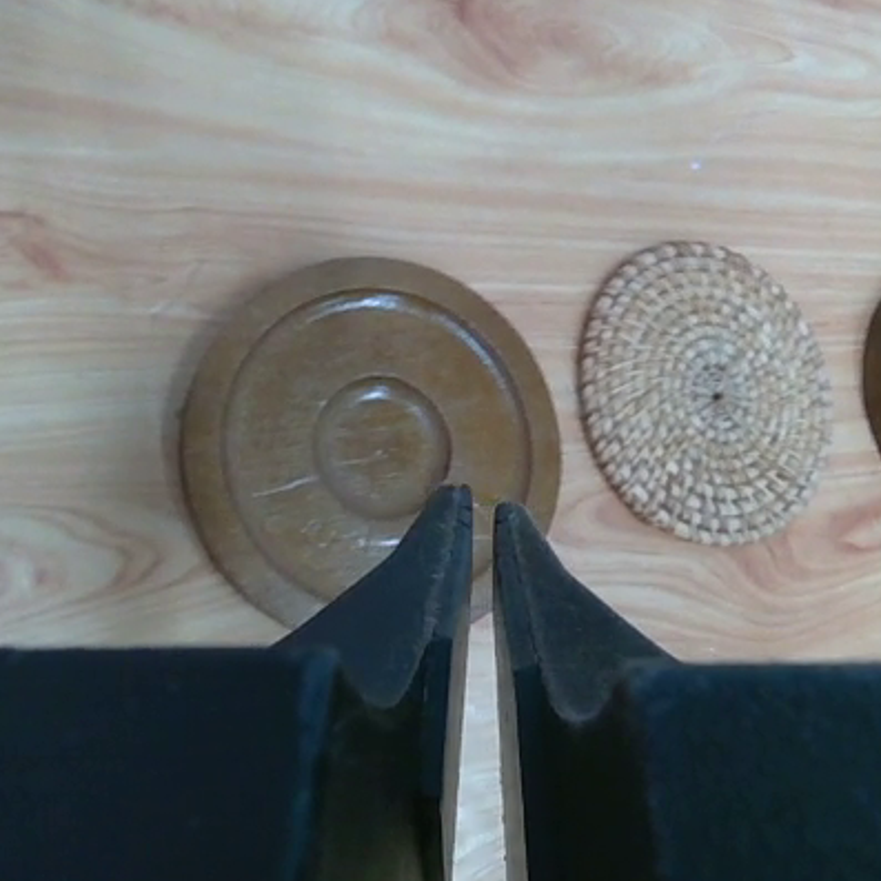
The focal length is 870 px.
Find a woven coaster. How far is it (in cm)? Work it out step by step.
Position in the image: (704, 387)
Opposite edges: (704, 245), (704, 542)
Size in pixels = 542 - 245 = 297 px
Physical size ≈ 10.5 cm
Depth = focal length * physical size / size in pixels = 870 * 10.5 / 297 = 30.8 cm
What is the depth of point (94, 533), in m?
0.216
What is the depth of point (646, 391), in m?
0.288
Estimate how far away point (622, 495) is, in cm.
28.0
